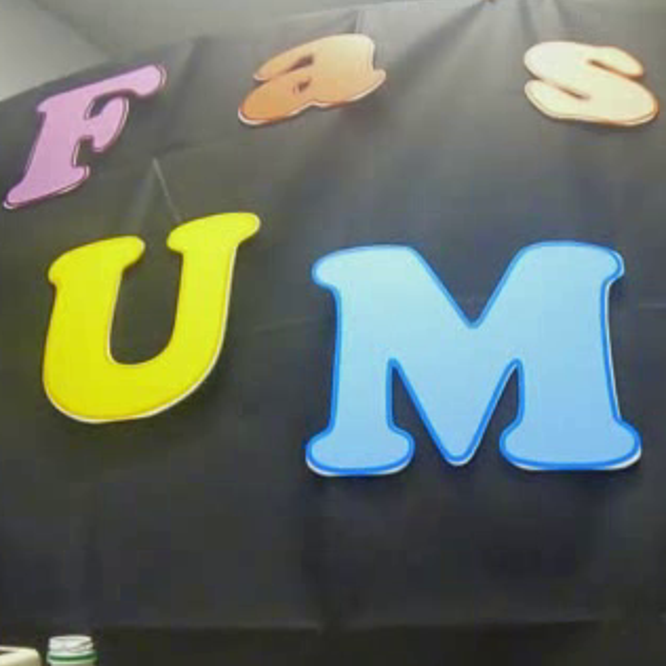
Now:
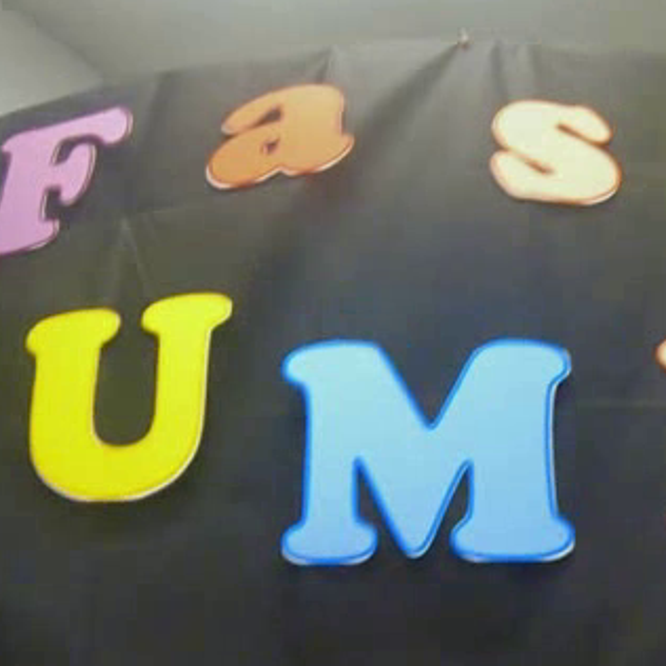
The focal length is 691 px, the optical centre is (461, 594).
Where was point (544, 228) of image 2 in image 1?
[584, 147]
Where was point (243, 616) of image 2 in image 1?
[261, 541]
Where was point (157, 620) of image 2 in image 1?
[164, 550]
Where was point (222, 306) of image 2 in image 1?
[249, 223]
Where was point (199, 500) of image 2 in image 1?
[217, 417]
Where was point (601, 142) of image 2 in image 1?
[635, 75]
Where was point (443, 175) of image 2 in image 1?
[477, 104]
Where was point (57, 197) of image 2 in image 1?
[90, 146]
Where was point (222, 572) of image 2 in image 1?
[240, 493]
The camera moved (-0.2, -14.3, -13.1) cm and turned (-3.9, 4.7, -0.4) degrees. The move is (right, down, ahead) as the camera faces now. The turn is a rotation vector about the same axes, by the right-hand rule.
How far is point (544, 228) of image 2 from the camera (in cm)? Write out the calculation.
Match in image 1: (584, 147)
Lens distortion: too large to triangulate
Depth by eye ~ 76.6 cm
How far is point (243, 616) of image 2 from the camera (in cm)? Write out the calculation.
Match in image 1: (261, 541)
Lens distortion: too large to triangulate
Depth by eye ~ 81.1 cm
